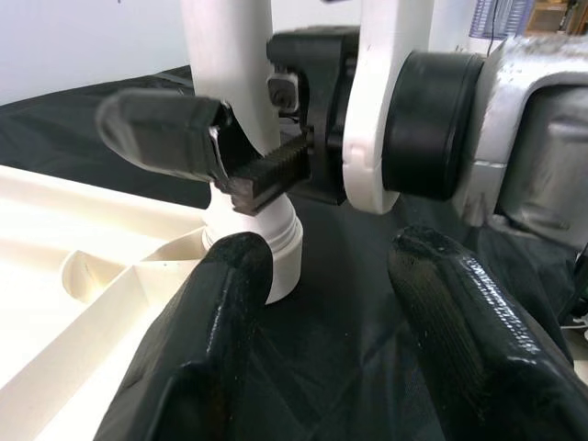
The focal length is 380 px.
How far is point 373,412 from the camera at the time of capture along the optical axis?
152 mm

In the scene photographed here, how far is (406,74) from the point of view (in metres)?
0.10

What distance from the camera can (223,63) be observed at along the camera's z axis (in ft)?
0.44

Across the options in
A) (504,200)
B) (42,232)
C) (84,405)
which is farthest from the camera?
(42,232)

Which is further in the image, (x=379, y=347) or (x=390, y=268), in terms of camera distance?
(x=379, y=347)

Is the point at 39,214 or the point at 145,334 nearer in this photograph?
the point at 145,334

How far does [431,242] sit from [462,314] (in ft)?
0.08

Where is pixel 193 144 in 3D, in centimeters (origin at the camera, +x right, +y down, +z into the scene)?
(-3.0, -2.1, 10.7)

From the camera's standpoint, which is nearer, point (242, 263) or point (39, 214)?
point (242, 263)

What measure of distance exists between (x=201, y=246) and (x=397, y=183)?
11.6 cm

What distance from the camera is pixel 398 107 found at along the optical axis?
101 millimetres

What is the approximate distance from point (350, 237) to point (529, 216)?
15.8cm

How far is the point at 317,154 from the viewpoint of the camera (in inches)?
4.50

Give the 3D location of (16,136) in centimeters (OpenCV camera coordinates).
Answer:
(-27.5, -8.0, 36.3)

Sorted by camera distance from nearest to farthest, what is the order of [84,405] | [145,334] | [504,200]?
[145,334]
[504,200]
[84,405]

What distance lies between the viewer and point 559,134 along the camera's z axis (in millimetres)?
80

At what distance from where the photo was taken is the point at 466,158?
0.318 ft

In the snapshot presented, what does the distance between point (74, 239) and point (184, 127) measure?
139mm

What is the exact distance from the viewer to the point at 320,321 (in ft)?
0.62

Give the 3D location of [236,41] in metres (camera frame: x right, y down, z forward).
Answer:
(-0.022, -0.062, 0.131)

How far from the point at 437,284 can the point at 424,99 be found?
0.05 metres

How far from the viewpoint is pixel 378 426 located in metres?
0.15

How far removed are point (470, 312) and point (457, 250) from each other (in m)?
0.02
